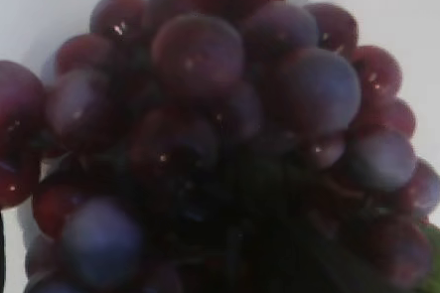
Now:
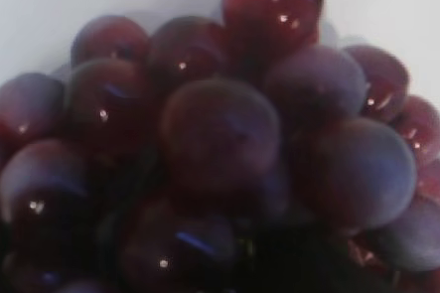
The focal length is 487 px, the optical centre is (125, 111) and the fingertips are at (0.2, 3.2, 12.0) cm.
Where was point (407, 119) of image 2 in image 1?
[367, 64]
